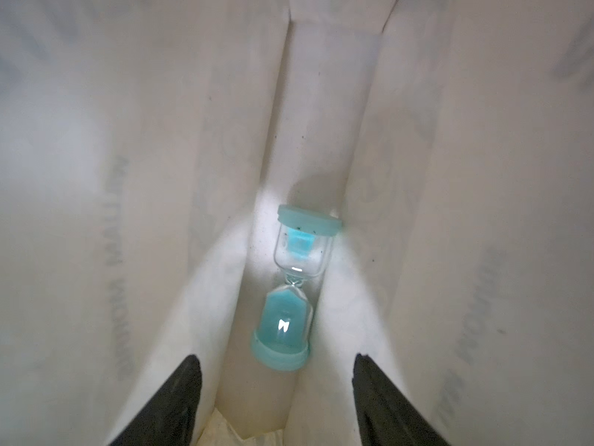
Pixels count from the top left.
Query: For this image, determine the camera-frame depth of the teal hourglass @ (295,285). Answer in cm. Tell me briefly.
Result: Roughly 19 centimeters from the viewpoint.
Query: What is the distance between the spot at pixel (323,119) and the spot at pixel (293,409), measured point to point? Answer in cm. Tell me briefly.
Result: It comes to 22 centimeters.
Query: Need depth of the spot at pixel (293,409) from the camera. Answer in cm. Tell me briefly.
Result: I'd estimate 21 centimeters.
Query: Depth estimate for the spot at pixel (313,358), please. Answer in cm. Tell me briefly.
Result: The camera is 19 centimeters from the spot at pixel (313,358).
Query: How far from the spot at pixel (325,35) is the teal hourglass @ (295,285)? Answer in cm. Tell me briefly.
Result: Roughly 17 centimeters in a straight line.
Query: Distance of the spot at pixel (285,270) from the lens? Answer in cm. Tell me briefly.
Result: It's roughly 19 centimeters from the lens.
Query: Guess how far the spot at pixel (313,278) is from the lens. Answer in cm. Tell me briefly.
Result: I'd say 19 centimeters.
